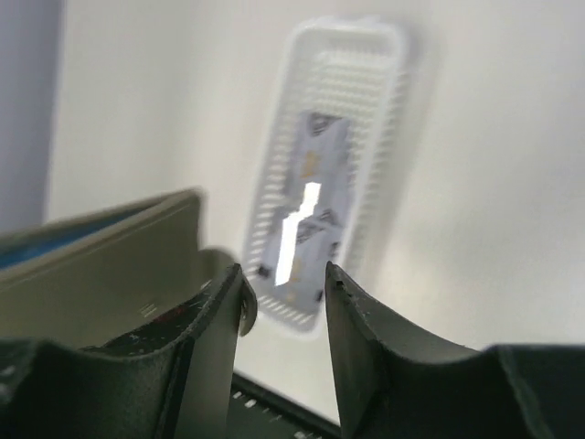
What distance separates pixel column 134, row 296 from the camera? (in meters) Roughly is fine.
0.12
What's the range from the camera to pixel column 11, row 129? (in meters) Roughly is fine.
0.57
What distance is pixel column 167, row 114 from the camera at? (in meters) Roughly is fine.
0.44
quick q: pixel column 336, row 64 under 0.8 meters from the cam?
Yes
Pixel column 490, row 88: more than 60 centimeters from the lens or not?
No
